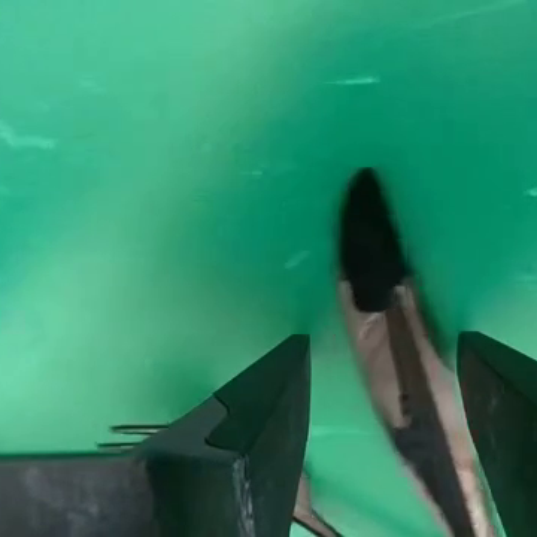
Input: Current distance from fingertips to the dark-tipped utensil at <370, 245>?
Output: 26 millimetres
